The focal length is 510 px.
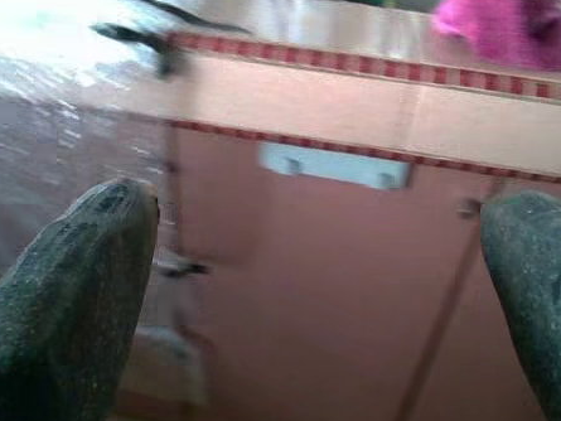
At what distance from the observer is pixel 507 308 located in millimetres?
92

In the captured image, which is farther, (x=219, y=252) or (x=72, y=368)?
(x=219, y=252)

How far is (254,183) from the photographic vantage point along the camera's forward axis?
1.784ft

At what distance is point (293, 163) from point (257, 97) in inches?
4.43

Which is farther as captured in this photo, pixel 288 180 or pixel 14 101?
pixel 288 180

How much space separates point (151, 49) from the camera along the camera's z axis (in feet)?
1.274

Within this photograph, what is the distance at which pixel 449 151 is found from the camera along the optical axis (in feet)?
1.425

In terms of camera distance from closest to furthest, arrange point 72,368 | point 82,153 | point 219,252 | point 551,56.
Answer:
point 72,368 < point 551,56 < point 82,153 < point 219,252

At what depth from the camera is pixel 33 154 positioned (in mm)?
483

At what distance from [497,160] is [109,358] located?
16.59 inches

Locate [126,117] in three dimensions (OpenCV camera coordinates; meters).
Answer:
(-0.138, -0.083, 0.443)

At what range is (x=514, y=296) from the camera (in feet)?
0.287

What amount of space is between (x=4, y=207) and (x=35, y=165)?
3.54 inches

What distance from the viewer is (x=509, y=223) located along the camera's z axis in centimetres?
9.0

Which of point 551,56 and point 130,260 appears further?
point 551,56

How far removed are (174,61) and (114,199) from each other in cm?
34.7

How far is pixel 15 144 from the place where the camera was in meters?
0.476

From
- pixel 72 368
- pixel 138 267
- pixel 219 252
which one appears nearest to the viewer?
pixel 72 368

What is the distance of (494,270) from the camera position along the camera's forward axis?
0.316ft

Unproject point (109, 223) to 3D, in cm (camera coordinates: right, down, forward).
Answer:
(-2.7, 0.2, 7.8)

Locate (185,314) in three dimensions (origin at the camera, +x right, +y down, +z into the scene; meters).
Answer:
(-0.132, 0.143, 0.706)

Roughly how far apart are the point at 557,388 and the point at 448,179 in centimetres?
45.7

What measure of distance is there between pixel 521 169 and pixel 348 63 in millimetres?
179
